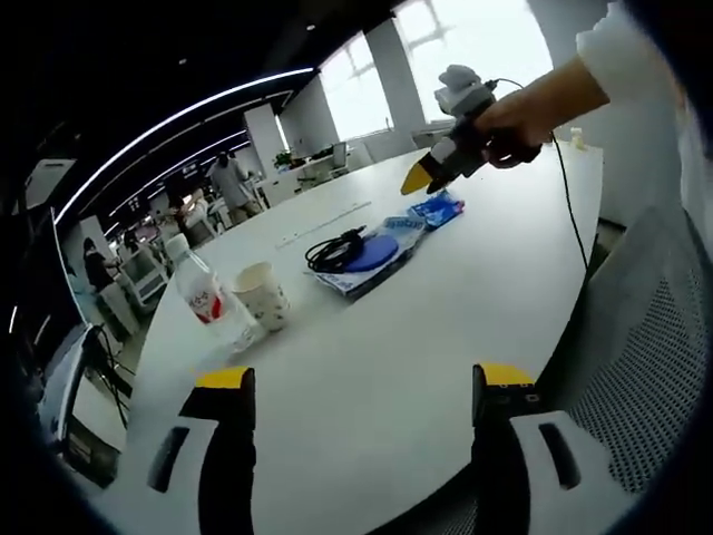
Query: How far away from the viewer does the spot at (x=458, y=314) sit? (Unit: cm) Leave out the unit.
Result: 24.4
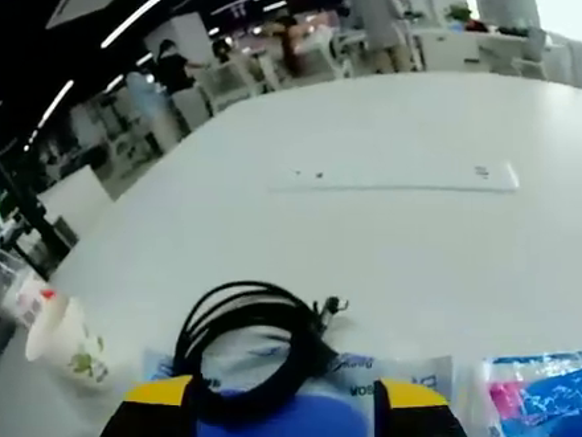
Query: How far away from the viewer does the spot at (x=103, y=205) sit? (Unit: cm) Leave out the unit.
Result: 162.4
